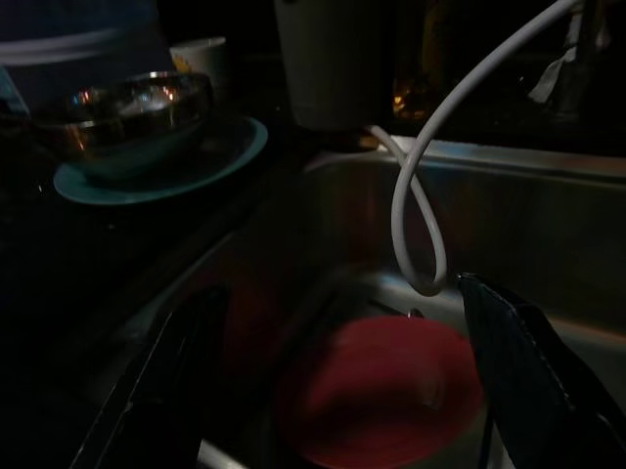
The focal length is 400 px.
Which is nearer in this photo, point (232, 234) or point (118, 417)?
point (118, 417)

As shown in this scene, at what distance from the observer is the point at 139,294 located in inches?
10.77

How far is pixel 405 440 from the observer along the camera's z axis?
327 millimetres

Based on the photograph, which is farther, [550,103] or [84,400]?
[550,103]

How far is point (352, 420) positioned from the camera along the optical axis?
1.152 ft

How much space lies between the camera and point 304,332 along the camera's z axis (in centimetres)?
45.3

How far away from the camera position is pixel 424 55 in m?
0.399

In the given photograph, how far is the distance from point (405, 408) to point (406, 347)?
6.1cm

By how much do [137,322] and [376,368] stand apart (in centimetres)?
22.9

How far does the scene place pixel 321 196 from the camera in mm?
434

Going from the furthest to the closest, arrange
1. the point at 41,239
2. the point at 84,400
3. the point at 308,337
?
1. the point at 308,337
2. the point at 41,239
3. the point at 84,400

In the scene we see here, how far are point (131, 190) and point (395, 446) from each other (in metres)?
0.315

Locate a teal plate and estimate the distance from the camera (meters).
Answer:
(160,166), 0.364 meters

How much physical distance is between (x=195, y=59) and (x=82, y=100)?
0.215m

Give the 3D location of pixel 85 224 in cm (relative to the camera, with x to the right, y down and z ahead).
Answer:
(-19.3, -0.3, 33.5)

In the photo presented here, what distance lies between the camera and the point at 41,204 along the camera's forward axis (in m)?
0.374

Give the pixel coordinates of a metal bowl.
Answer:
(137, 112)

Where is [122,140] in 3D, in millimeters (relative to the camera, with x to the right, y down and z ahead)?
(-154, -71, 320)

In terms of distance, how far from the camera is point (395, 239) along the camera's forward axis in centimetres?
31.5
